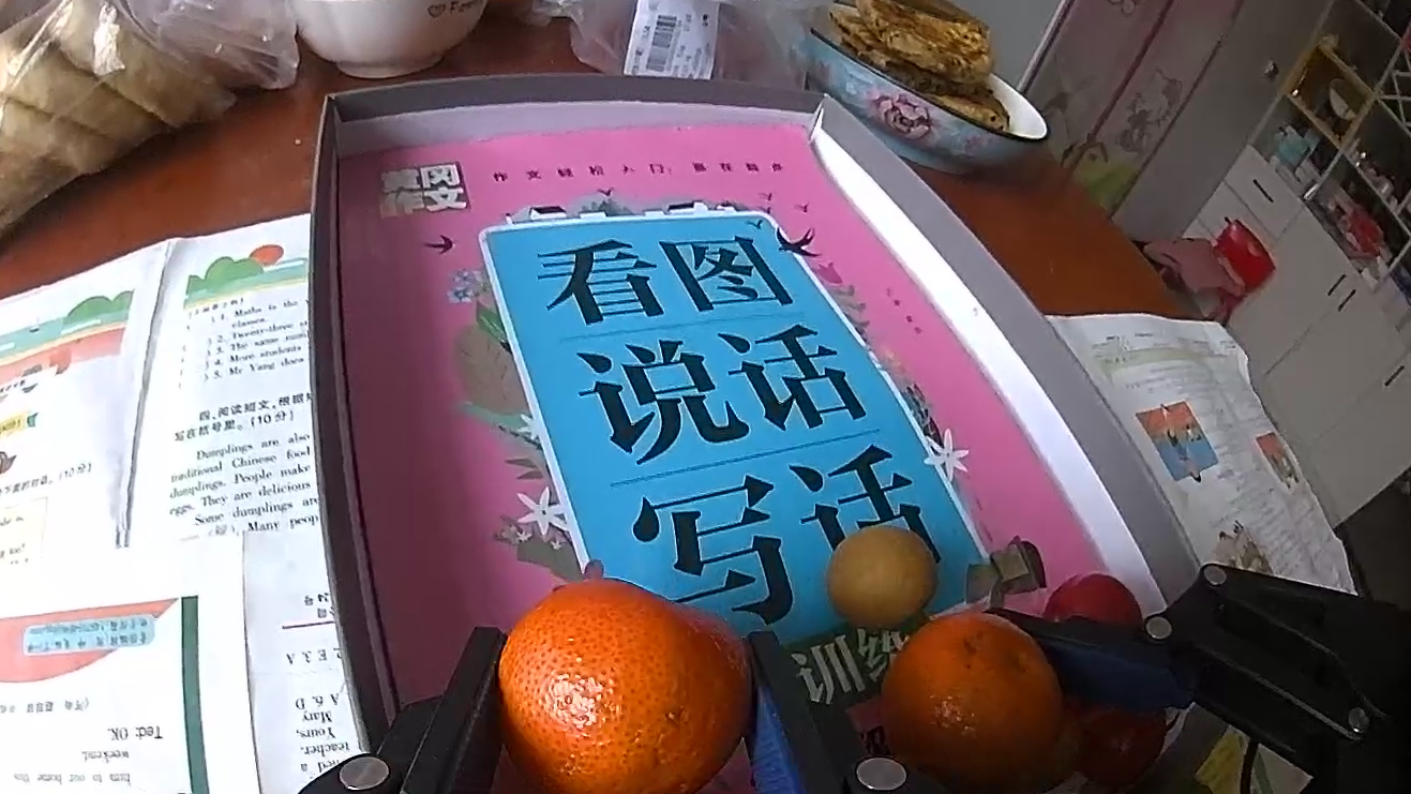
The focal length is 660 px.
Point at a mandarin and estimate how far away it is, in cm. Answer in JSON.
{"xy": [623, 689], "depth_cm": 9.3}
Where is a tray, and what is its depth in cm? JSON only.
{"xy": [599, 312], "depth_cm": 19.9}
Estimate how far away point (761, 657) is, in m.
0.110
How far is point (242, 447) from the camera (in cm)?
16.3
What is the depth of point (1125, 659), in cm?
11.4
